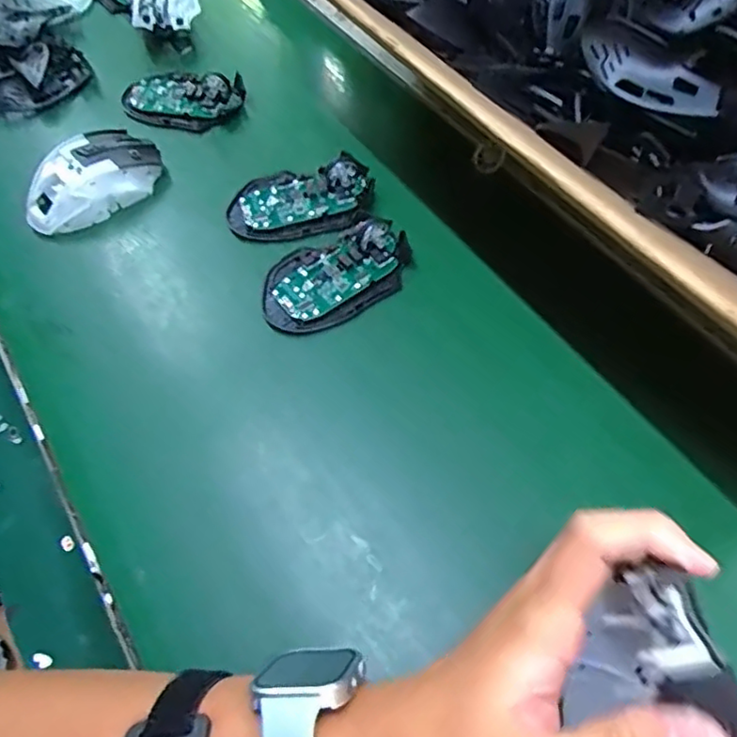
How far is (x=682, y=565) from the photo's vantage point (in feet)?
0.686

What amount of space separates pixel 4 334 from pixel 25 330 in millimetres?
15

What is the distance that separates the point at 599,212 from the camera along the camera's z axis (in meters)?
0.298

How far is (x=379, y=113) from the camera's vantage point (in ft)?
2.305

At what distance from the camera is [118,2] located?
2.156 ft

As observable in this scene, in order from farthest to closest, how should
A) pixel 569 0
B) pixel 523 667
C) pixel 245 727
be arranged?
pixel 569 0, pixel 245 727, pixel 523 667

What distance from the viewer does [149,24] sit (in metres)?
0.585

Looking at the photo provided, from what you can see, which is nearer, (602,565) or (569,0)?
(602,565)

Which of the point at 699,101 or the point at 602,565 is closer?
the point at 602,565

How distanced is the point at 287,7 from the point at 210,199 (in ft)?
0.987

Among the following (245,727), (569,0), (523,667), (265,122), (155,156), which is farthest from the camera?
(265,122)

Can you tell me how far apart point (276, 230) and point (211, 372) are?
0.399 feet

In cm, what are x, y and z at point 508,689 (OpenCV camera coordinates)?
(4.9, 11.2, 21.5)

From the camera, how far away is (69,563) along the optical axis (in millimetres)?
356

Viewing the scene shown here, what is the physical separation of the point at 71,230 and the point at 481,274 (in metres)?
0.321

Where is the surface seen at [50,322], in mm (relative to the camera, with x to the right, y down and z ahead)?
(-233, -33, 451)

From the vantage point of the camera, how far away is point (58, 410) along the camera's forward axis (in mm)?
467

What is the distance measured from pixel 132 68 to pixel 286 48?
16.9 centimetres

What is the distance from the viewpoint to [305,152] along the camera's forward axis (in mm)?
598

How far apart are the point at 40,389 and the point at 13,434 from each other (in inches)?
2.63

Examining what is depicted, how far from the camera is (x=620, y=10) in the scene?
0.384 m

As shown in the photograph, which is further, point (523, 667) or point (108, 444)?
point (108, 444)

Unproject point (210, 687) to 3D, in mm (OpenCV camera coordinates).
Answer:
(-68, 137, 264)
